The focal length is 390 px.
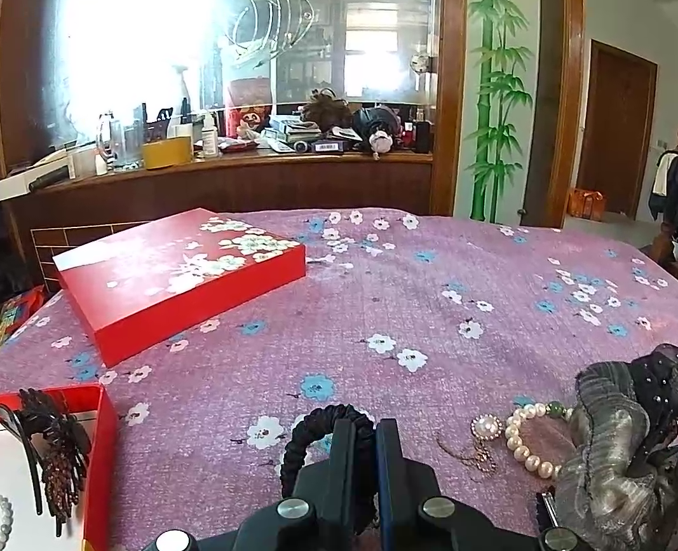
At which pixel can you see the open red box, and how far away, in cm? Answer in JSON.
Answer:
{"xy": [107, 446], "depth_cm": 18.7}

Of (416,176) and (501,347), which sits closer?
(501,347)

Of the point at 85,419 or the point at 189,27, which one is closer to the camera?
the point at 85,419

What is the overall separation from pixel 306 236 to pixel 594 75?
14.595 feet

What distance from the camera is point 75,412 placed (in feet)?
0.683

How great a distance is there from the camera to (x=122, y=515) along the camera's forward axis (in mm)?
159

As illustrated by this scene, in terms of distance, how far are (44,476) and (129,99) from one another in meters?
1.042

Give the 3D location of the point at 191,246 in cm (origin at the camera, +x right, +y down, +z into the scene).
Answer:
(-16.3, -3.5, 41.2)

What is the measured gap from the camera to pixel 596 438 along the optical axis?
106 millimetres

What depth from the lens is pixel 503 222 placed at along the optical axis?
89.4 centimetres

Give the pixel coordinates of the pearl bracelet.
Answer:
(529, 446)

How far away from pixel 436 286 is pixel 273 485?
0.895ft

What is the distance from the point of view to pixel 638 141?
3.359m

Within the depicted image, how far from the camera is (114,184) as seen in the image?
739 millimetres

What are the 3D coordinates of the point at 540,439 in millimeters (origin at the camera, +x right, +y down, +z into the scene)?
(128, 101, 208)

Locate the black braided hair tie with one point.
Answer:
(329,421)

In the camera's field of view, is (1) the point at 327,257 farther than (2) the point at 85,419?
Yes

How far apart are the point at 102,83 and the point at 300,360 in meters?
1.076

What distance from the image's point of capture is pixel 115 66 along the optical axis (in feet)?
2.794

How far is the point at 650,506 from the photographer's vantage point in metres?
0.078

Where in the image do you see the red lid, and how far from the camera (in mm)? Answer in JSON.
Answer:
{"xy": [180, 281], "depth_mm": 337}
